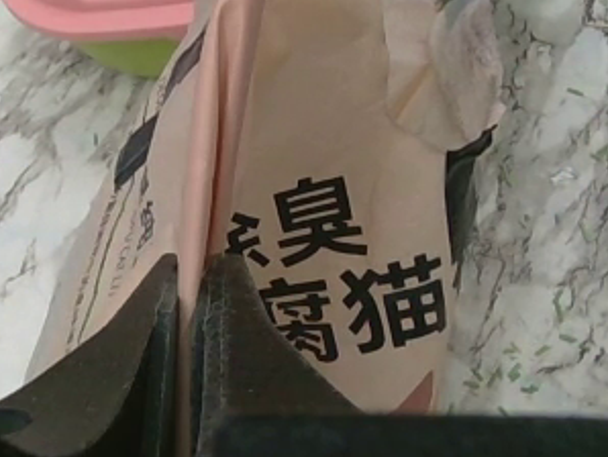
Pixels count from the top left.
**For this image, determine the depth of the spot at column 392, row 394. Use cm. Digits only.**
22.3

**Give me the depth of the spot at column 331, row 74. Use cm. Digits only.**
18.5

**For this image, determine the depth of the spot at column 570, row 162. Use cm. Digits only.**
38.2

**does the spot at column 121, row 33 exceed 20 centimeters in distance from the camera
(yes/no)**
Yes

